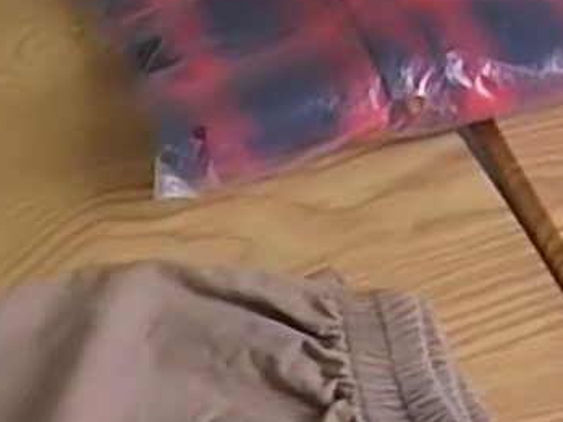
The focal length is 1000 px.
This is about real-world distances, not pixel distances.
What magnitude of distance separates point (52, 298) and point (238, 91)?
14.7cm

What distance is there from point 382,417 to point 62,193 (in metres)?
0.222

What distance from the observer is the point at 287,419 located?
36.0 cm

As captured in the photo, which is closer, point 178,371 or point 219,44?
point 178,371

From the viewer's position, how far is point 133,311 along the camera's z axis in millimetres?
375

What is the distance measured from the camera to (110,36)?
0.563m

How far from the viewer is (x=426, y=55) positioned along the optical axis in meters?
0.479

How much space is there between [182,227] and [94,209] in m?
0.046

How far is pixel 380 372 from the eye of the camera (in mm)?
373

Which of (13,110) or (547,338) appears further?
(13,110)

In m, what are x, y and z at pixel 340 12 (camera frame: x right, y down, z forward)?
(0.030, -0.099, 0.502)

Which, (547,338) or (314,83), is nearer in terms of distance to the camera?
(547,338)

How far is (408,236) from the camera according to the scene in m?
0.470

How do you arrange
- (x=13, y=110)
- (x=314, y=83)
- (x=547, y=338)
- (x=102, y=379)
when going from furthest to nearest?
(x=13, y=110)
(x=314, y=83)
(x=547, y=338)
(x=102, y=379)

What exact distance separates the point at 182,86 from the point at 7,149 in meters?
0.107

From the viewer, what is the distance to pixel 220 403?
36.6cm

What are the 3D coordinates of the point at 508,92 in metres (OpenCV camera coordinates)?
(0.111, -0.057, 0.487)

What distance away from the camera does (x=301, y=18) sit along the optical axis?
19.80 inches

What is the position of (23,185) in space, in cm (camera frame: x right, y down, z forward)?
(-13.1, -1.3, 51.5)

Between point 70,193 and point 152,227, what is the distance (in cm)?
5.1

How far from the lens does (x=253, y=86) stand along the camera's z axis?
0.478 m

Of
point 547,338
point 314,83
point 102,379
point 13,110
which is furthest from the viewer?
point 13,110

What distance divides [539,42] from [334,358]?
0.209 m
